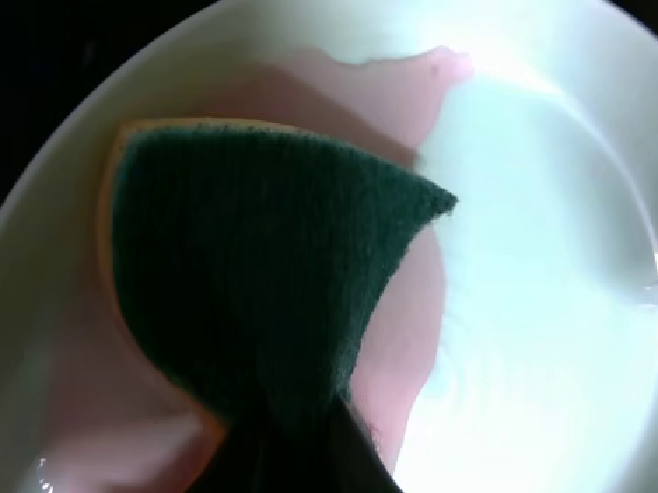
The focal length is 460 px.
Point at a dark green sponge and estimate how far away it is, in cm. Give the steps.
Pixel: (269, 219)
Edges: (116, 181), (365, 323)
Size in the image = sqrt((365 - 116)^2 + (323 - 181)^2) = 287 px
True size ≈ 5.7 cm
Distance from the camera = focal length * true size / size in the image = 460 * 5.7 / 287 = 9.1 cm
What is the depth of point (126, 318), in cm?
9.5
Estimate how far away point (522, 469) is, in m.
0.130
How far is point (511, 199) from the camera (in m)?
0.112
